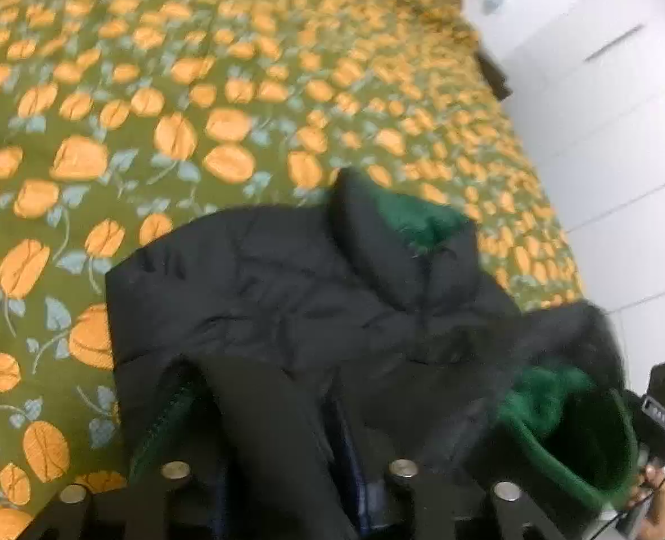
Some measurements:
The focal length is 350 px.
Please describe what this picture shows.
A dark padded jacket with a green lining lies on a floral-patterned fabric beside a white tiled floor, with parts of a gripper visible along the bottom edge.
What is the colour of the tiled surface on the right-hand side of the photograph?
White
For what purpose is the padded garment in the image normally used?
It is normally worn on the upper body to keep a person warm.
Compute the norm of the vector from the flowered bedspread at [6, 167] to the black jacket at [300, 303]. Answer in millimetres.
278 millimetres
